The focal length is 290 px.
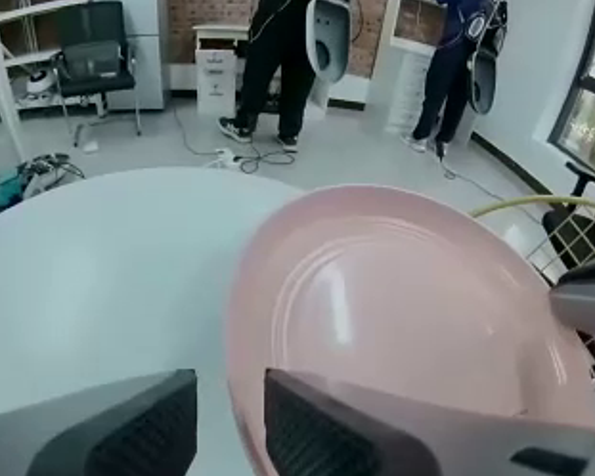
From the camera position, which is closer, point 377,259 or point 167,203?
point 377,259

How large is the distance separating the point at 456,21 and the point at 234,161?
6.261 feet

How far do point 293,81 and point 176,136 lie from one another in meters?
0.893

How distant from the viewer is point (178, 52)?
232.1 cm

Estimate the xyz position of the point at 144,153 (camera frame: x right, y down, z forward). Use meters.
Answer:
(-0.944, -0.539, 1.602)

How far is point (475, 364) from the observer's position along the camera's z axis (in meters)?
0.175

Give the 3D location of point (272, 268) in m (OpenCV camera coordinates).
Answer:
(-0.012, 0.016, 0.147)

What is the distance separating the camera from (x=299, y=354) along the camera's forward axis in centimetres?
14.4

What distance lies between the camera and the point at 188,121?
2.095m

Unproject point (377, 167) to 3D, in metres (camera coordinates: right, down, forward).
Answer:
(0.560, -0.478, 1.992)

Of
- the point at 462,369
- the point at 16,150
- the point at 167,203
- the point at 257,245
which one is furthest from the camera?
the point at 16,150

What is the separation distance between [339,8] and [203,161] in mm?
1134

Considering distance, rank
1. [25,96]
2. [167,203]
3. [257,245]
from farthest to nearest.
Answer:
1. [25,96]
2. [167,203]
3. [257,245]

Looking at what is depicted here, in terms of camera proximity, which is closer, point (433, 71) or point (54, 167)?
point (54, 167)

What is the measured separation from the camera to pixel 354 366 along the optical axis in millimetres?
157

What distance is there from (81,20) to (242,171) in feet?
5.615

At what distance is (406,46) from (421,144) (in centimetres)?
99.1

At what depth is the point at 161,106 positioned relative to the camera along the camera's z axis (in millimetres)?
2148

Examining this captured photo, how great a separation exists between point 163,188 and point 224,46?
227.8 centimetres

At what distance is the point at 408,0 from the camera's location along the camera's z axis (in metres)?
2.311

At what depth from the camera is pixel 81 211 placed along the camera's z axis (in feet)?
0.755

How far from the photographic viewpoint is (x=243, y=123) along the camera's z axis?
1.882 meters

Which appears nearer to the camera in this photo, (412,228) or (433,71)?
(412,228)
